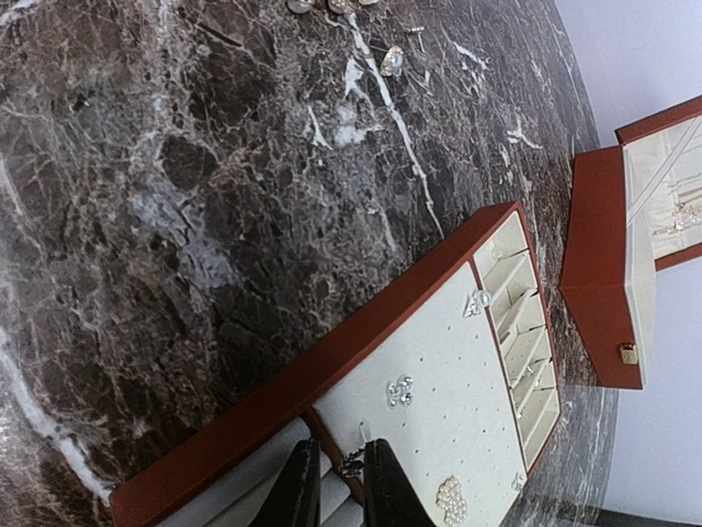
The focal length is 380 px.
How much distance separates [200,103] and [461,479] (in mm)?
175

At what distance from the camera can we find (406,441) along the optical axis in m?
0.118

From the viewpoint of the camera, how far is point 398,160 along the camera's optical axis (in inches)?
6.21

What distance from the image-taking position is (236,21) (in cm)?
11.2

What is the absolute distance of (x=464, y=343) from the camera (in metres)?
0.142

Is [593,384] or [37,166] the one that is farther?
[593,384]

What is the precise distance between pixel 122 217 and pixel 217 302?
0.037 m

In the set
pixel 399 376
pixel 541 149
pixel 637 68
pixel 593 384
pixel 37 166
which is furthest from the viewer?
pixel 637 68

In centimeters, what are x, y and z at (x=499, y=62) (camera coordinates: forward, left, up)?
(24.2, -12.2, 15.5)

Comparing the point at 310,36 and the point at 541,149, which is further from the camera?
the point at 541,149

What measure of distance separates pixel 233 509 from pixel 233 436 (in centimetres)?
2.0

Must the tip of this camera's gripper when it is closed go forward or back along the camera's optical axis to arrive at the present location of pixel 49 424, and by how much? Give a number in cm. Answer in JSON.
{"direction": "back", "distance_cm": 2.2}

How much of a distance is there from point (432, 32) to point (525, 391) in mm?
213

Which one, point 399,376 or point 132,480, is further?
point 399,376

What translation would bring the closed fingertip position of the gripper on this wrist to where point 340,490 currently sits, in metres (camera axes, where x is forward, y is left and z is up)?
(0.009, 0.000, -0.018)

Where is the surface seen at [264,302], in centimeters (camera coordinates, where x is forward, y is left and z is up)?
(11.5, 2.4, -1.2)

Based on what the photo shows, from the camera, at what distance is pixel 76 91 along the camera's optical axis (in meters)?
0.080

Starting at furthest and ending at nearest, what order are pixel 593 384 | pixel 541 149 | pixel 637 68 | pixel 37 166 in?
1. pixel 637 68
2. pixel 593 384
3. pixel 541 149
4. pixel 37 166

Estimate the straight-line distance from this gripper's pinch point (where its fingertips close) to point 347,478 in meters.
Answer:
0.016

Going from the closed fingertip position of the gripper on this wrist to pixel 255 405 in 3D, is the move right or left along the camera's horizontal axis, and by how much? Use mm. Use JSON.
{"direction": "left", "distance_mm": 25}

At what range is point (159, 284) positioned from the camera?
0.313ft

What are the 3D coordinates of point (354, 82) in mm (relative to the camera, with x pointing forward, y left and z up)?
(145, -6, 76)

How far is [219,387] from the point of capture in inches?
4.08

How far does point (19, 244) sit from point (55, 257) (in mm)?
11

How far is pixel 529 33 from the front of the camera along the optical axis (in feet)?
1.004

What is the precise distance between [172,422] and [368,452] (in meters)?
0.055

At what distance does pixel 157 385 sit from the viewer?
0.092 meters
